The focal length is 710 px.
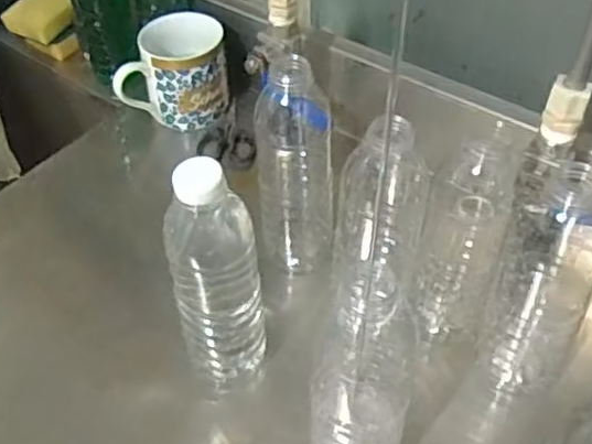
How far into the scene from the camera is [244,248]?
0.474 metres

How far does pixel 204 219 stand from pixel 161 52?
0.359 meters

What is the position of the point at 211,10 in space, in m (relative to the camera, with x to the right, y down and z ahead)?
(-0.092, -0.229, 0.746)

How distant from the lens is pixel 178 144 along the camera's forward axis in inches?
29.71

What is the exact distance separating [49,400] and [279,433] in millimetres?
203

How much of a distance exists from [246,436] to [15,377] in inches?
8.72

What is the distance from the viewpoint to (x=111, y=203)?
0.691m

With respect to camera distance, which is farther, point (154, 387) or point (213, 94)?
point (213, 94)

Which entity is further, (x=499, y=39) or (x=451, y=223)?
(x=499, y=39)

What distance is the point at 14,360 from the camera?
63.1 cm

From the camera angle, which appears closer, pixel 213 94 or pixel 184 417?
pixel 184 417

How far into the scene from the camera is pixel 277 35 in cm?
61.3

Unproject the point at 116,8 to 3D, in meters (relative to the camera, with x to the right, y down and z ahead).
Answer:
(-0.200, -0.237, 0.758)

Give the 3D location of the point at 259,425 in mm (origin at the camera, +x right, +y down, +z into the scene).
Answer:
(-29, 155, 557)

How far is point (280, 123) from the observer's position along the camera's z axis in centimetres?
52.5

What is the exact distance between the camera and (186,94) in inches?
28.62

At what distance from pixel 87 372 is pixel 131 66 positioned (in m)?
0.303

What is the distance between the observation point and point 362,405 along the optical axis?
0.520 metres

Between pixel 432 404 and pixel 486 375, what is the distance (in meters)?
0.061

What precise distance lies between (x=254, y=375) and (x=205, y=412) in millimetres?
48

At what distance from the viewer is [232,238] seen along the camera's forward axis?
1.528 feet
